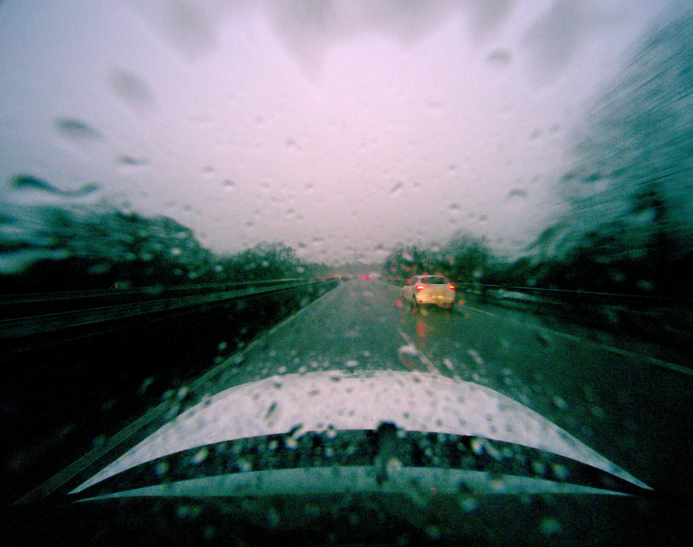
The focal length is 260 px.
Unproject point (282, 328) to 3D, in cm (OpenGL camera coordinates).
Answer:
(-203, -167, -767)

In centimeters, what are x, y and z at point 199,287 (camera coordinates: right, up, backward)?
(-379, -38, -647)

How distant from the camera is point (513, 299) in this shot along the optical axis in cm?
1475

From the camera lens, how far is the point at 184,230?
1268 inches

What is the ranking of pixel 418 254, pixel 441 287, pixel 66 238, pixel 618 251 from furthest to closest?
1. pixel 418 254
2. pixel 66 238
3. pixel 618 251
4. pixel 441 287

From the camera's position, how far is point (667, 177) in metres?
11.3

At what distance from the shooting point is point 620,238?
13.0 m

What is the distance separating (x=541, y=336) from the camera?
590 centimetres

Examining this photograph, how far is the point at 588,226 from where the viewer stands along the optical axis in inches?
580

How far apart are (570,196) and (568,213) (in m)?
0.98

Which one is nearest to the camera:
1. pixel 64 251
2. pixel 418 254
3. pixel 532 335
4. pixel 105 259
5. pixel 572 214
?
pixel 532 335

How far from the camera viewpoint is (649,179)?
1056cm

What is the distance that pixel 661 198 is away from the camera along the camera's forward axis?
11166mm

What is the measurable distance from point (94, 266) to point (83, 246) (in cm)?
158

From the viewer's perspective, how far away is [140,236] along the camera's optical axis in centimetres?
2391

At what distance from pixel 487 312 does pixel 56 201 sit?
31697mm

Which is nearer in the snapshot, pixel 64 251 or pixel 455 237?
pixel 64 251

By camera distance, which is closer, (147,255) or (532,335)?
(532,335)

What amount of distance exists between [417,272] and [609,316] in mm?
6691

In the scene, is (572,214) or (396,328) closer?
(396,328)

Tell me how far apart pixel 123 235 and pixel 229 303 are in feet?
77.9

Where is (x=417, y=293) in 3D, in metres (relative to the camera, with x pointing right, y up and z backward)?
(2.73, -0.89, -10.67)

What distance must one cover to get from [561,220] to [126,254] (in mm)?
33671
